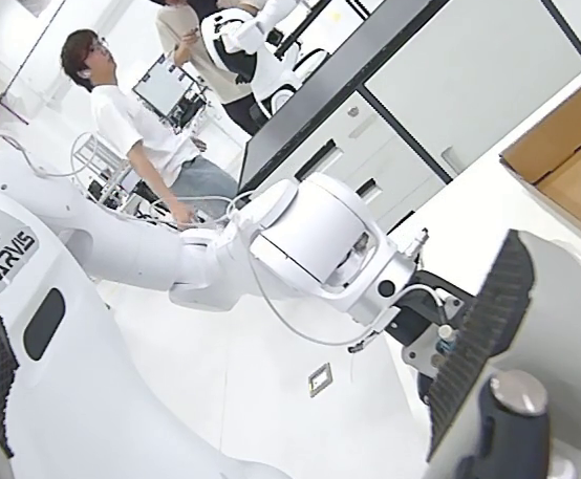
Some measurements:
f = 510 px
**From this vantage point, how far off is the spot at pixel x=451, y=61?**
106.4 cm.

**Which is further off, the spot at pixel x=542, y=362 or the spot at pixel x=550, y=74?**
The spot at pixel x=550, y=74 is further.

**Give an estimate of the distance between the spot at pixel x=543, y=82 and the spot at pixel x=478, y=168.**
Best guess: 37.4 cm.

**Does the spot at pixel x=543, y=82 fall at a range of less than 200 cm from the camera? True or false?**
true

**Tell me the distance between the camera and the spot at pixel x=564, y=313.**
I'd say 8.3 cm.

